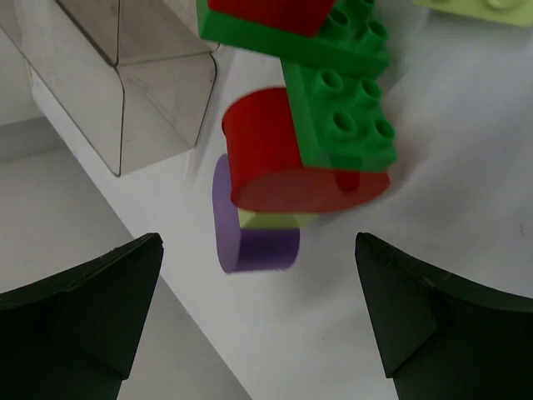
Name the side of the purple lego located at [243, 249] where the green brick located at [348, 45] isn't, right or left.
Left

Picture this frame reflected across its vertical center line. On which side of the green brick located at [348, 45], right or left, does the purple lego located at [243, 249] land?
Right

Flicking between left and right images of a stereo camera here, which would appear to jump more: the green brick located at [348, 45] or the purple lego located at [243, 249]?
The green brick

